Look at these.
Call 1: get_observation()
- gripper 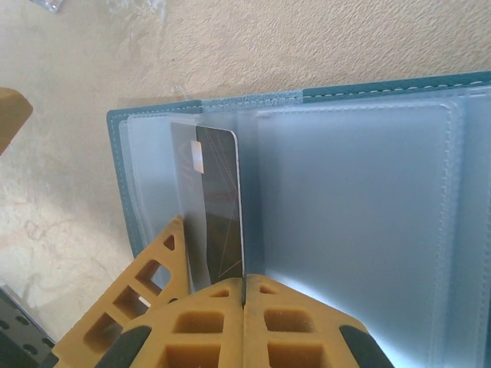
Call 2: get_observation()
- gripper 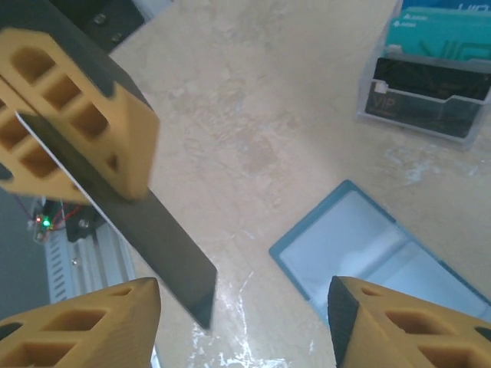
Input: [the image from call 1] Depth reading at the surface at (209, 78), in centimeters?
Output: 11.4
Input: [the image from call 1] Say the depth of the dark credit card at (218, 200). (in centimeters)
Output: 9.8
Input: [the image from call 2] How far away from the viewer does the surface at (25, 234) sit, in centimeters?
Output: 46.7
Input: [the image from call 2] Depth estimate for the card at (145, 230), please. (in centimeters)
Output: 10.2
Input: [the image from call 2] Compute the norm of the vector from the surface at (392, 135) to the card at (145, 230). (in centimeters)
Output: 27.2
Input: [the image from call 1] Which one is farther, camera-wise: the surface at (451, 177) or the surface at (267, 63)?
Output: surface at (267, 63)
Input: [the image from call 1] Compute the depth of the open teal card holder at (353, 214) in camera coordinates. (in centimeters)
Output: 8.7
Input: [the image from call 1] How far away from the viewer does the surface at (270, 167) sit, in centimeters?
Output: 9.9
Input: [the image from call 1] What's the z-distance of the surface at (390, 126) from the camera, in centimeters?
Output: 7.6
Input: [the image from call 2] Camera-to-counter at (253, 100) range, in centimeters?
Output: 38.9
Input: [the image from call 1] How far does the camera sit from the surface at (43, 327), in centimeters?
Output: 34.2
